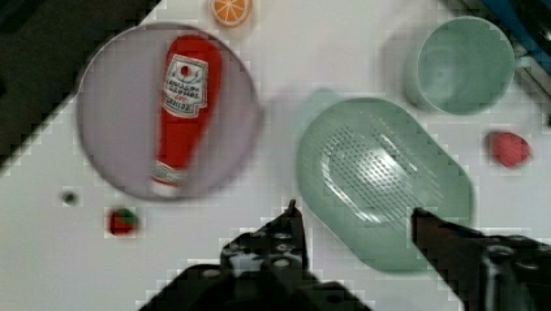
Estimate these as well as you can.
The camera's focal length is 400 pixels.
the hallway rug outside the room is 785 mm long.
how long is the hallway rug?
the hallway rug is 785 mm long.
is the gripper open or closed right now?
the gripper looks open, with a wide gap between its two black fingers.
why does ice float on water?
ice floats because water expands as it freezes, making ice less dense than liquid water.
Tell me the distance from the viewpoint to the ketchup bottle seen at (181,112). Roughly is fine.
about 542 millimeters
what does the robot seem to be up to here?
it seems to be moving or sorting toy kitchen items on a white tabletop, though the exact goal isn't clear.
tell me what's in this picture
a black gripper is over a white table with a red ketchup bottle on a greyish-purple plate, a pale green strainer, a green cup and a few small toy food pieces.
